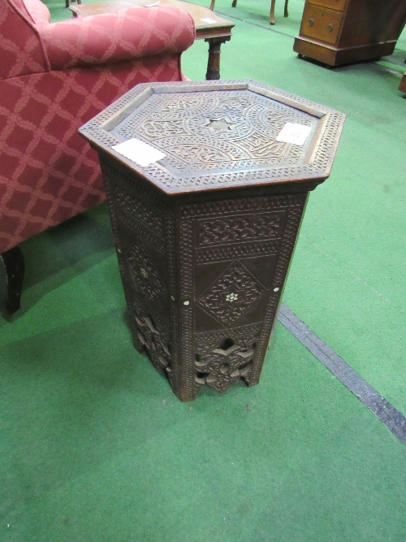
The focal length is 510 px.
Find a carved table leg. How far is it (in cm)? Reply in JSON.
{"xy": [214, 56], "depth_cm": 199.2}
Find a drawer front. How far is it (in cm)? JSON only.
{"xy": [321, 23], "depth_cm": 299.0}
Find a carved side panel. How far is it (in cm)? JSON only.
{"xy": [143, 262], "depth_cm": 105.7}
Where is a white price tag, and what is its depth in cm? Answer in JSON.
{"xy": [139, 152], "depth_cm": 92.1}
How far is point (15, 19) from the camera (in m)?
1.06
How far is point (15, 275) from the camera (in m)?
1.38
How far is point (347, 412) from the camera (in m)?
1.22
